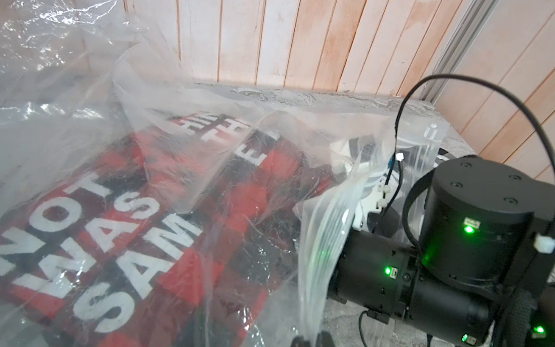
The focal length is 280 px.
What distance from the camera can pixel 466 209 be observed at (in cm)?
14.1

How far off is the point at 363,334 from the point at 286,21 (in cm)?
50.1

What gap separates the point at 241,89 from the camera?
548mm

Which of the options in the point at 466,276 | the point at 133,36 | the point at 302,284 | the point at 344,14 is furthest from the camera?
the point at 344,14

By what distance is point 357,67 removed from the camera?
2.096 ft

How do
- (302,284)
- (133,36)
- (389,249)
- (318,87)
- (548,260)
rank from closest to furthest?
(302,284)
(548,260)
(389,249)
(133,36)
(318,87)

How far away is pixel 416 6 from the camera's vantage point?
57.7cm

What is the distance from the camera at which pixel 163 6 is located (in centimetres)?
48.6

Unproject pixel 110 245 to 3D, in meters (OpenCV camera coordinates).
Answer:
(-0.122, 0.051, 0.230)

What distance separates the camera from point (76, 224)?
24.2cm

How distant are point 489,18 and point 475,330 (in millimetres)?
678

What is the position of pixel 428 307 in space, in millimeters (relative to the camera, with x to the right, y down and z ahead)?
(100, 82, 173)

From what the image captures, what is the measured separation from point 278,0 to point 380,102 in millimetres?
296

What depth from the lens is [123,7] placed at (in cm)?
47.4

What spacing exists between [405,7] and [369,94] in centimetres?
18.6

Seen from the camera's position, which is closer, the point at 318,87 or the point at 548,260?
the point at 548,260

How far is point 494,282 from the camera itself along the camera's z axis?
14.9 centimetres

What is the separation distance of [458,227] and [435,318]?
0.216 feet

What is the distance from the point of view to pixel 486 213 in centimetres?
13.6

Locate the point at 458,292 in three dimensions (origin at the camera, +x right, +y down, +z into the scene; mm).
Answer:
(116, 72, 166)

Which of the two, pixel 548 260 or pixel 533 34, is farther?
pixel 533 34

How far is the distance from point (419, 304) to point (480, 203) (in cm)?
7.8

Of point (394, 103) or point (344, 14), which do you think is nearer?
point (344, 14)
